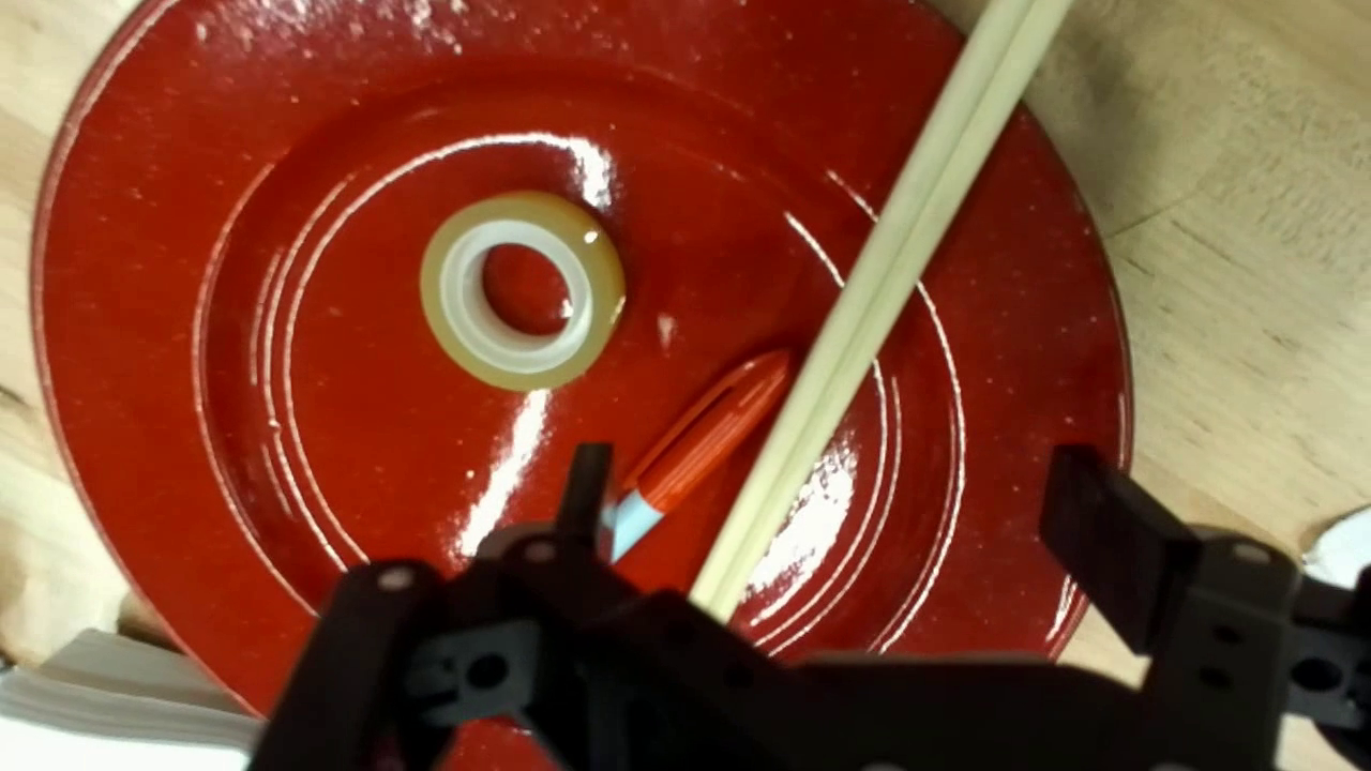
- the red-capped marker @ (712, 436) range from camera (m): 0.190
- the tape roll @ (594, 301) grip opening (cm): 5.0
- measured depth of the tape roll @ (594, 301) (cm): 17.9
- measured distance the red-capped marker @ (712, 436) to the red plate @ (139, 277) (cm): 14.3
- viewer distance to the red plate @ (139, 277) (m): 0.189
